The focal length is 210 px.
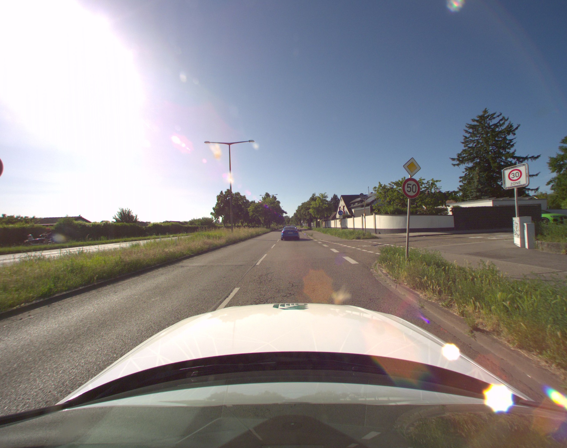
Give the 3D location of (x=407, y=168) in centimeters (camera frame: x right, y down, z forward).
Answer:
(344, -153, 611)

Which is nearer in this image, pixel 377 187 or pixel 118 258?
pixel 118 258

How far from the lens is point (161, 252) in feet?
30.1

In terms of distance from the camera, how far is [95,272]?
5.94m

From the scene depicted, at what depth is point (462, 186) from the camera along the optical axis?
157 ft

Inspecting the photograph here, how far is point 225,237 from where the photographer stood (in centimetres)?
1828

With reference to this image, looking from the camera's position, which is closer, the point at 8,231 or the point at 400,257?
the point at 400,257

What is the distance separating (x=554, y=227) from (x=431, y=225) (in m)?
10.8

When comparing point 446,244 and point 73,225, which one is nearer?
point 446,244

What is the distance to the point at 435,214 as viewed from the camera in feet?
58.3

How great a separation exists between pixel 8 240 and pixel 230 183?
2222 cm

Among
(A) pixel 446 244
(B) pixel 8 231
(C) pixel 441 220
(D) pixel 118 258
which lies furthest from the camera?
(B) pixel 8 231

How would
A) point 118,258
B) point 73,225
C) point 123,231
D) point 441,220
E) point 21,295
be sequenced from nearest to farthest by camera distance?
1. point 21,295
2. point 118,258
3. point 441,220
4. point 73,225
5. point 123,231

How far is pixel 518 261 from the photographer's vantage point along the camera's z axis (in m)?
6.00

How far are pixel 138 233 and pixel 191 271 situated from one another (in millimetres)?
39284

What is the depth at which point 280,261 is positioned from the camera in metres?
8.45

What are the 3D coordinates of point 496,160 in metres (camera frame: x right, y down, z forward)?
(40.18, -11.83, 40.76)

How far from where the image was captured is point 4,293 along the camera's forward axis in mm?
4071

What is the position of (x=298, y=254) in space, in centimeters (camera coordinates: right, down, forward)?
(53, 153, 1016)

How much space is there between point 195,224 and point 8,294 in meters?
65.1

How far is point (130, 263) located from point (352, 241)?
13.3 m

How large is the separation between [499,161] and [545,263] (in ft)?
172

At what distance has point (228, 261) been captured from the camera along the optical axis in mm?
8803
